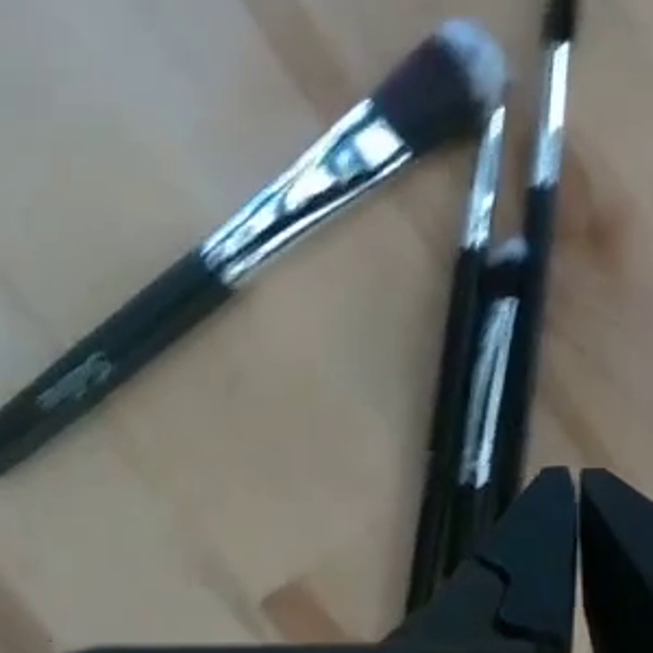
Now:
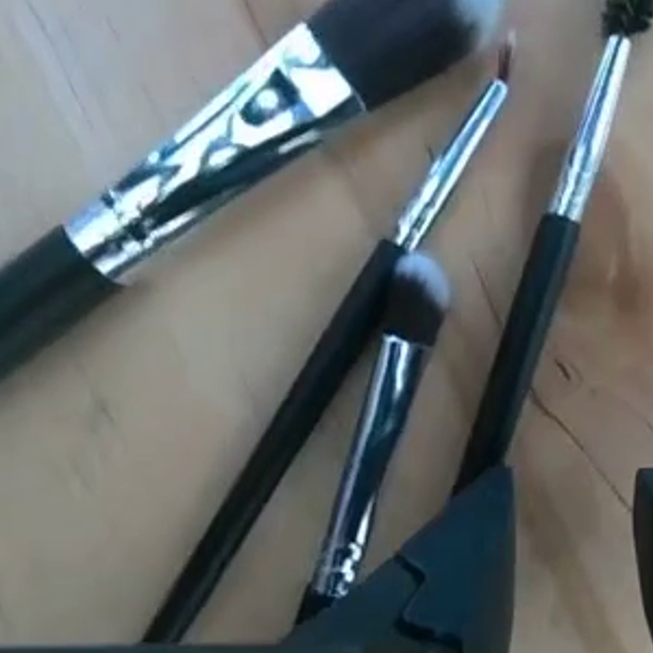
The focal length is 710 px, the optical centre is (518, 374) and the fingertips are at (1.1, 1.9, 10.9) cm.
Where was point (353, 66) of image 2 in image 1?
[403, 130]
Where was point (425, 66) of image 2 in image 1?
[452, 130]
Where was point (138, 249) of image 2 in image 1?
[248, 263]
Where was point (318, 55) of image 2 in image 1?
[376, 122]
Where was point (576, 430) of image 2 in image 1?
[575, 338]
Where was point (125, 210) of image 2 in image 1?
[238, 238]
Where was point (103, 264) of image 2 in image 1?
[223, 276]
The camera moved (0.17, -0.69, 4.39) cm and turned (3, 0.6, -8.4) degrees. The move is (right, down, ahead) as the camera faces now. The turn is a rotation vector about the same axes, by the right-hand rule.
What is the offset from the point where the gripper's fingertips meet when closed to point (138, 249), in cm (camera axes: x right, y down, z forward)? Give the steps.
Same point in image 1: (248, 263)
Lens distortion: small
Corrected for the turn = (248, 263) rotated by (-3, -0.6, 8.4) degrees = (258, 262)
Disparity in x = 258 − 138 = 120 px
Pixels from centre = 258 − 518 = -260 px
Depth = (focal length × move right − pixels from centre × move ahead) ÷ disparity = (710 × 0.17 − (-260) × 4.39) ÷ 120 = (120.7 − (-1141.4)) ÷ 120 = 1262.1 ÷ 120 = 10.5 cm
Right of the camera = (x − centre x) × depth ÷ focal length = (138 − 518) × 10.5 ÷ 710 = -5.6 cm
Down from the camera = (y − centre y) × depth ÷ focal length = (249 − 374) × 10.5 ÷ 710 = -1.8 cm
From the fingertips = (right, down, depth) − fingertips = (-5.6, -1.8, 10.5) − (1.1, 1.9, 10.9) = (-6.7, -3.7, -0.4) cm
Would the fingertips close on that exact spot? no
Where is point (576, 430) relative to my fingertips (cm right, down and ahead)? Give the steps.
Same point in image 1: (575, 338)
Lens distortion: small
Corrected for the turn = (575, 338) rotated by (-3, -0.6, 8.4) degrees = (569, 383)
Disparity in y = 383 − 430 = -47 px
Pixels from centre = 383 − 374 = 9 px
Depth = (focal length × move down − pixels from centre × move ahead) ÷ disparity = (710 × (-0.69) − 9 × 4.39) ÷ (-47) = (-489.9 − 39.51) ÷ (-47) = -529.41 ÷ (-47) = 11.3 cm
Right of the camera = (x − centre x) × depth ÷ focal length = (576 − 518) × 11.3 ÷ 710 = 0.9 cm
Down from the camera = (y − centre y) × depth ÷ focal length = (430 − 374) × 11.3 ÷ 710 = 0.9 cm
From the fingertips = (right, down, depth) − fingertips = (0.9, 0.9, 11.3) − (1.1, 1.9, 10.9) = (-0.2, -1.0, 0.4) cm
Would the fingertips close on that exact spot? maybe
